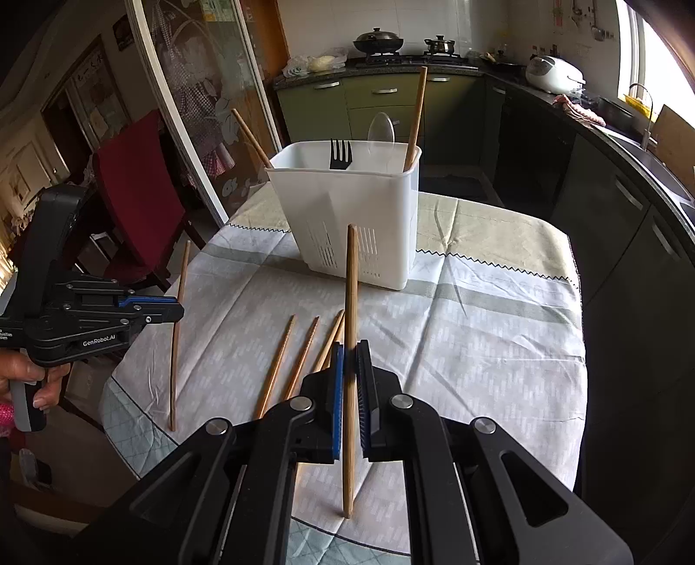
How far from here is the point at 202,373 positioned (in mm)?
286

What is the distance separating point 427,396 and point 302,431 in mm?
196

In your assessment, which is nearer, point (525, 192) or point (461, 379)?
point (461, 379)

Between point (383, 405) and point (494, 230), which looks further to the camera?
point (494, 230)

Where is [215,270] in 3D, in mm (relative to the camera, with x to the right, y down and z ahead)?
(-207, -26, 392)

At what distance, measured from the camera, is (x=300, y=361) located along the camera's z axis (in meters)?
0.28

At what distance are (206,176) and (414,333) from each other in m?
0.85

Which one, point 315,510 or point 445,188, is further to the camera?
point 445,188

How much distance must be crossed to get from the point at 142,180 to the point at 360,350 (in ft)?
3.79

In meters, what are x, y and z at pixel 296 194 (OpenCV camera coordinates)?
(-0.046, -0.088, 0.245)

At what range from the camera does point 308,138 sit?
154.8 centimetres

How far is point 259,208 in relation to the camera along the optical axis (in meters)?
0.48

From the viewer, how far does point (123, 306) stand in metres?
0.15

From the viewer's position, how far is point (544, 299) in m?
0.27

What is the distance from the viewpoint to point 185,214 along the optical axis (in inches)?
46.22

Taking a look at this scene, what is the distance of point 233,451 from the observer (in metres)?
0.06

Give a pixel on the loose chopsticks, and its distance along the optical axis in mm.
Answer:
(302, 357), 278 mm

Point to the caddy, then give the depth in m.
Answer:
(348, 209), 0.235 m

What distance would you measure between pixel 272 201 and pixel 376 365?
1.228ft
